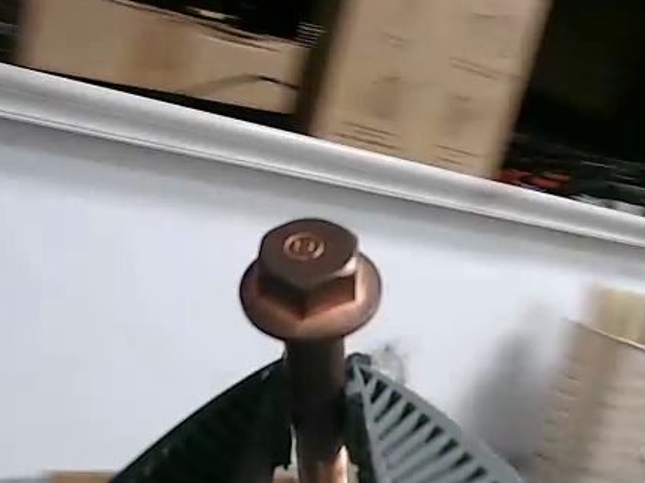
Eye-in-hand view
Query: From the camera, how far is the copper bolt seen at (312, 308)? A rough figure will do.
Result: About 10 cm.
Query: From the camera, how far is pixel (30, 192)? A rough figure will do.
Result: About 43 cm.
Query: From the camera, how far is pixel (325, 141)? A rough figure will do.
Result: About 54 cm.
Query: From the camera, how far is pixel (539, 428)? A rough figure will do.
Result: About 72 cm.
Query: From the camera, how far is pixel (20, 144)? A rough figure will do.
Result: About 42 cm.
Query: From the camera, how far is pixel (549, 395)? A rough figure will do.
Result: About 71 cm.
